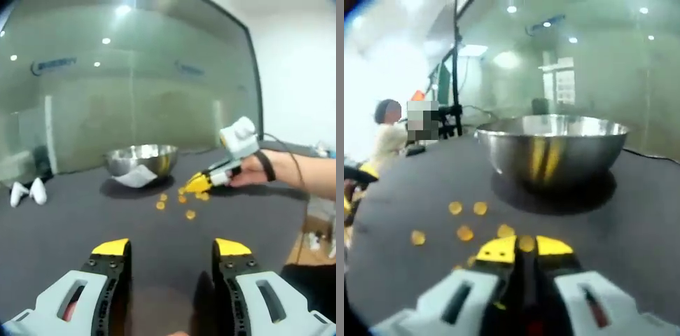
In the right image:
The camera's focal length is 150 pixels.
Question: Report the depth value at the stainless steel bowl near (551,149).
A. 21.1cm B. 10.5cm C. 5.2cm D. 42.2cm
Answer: B

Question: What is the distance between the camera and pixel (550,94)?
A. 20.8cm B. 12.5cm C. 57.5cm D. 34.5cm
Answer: C

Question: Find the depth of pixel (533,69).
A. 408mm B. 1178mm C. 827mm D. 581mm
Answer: D

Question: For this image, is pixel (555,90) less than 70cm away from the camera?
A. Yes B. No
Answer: A

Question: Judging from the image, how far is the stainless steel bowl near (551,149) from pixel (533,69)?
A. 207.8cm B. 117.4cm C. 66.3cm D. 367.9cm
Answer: C

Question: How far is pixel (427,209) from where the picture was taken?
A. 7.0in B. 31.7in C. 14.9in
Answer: A

